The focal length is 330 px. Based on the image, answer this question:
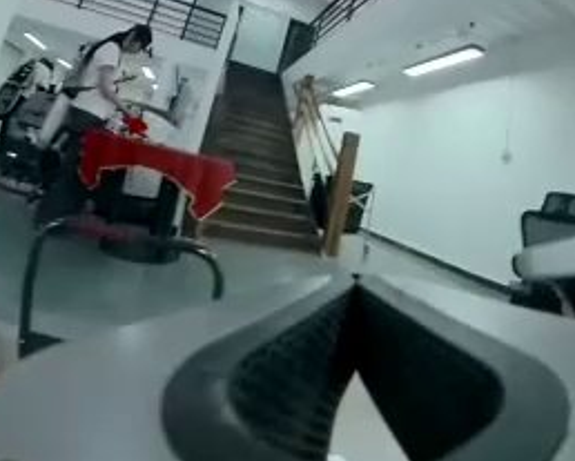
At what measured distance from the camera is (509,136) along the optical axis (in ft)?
8.977

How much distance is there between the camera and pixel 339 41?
3935 mm

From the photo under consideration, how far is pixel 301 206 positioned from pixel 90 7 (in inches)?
232.20

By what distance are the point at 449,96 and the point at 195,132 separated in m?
2.957

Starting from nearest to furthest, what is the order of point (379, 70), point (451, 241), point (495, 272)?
point (495, 272)
point (451, 241)
point (379, 70)

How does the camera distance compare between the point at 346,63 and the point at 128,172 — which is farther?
the point at 346,63

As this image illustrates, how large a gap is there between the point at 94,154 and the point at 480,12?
332.2 centimetres

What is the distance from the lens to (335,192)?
3.378m

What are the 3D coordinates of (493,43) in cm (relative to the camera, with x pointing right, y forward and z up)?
(222.8, 278.6, 192.2)

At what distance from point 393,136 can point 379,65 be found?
1.109 meters

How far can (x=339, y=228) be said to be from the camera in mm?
3448

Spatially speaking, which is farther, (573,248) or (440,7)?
(440,7)

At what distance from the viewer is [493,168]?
2.946m

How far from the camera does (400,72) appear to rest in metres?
4.508

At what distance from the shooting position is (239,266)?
271.4 centimetres

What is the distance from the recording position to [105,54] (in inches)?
84.99

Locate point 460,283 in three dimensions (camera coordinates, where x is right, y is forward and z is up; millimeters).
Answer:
(1595, 3053, -588)

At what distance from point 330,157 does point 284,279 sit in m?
2.121

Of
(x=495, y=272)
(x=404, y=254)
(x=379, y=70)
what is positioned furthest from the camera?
(x=379, y=70)

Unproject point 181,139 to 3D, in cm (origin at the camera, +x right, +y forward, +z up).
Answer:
(-109.7, 336.0, 87.5)

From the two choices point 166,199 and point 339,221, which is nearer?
point 166,199

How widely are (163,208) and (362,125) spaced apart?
13.462 ft

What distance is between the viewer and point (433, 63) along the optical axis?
9.858 ft
